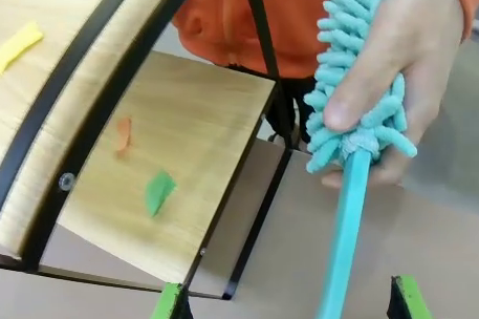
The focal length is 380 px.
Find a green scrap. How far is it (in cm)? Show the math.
Position in the image: (157, 190)
Edges: (147, 206), (168, 175)
Apparent size = sqrt((168 - 147)^2 + (206 - 175)^2) = 37 px
Real size: about 3.3 cm
Depth = focal length * real size / apparent size = 380 * 3.3 / 37 = 33.9 cm
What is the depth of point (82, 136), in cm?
13.7
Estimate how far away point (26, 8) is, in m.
0.172
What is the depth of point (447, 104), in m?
1.364
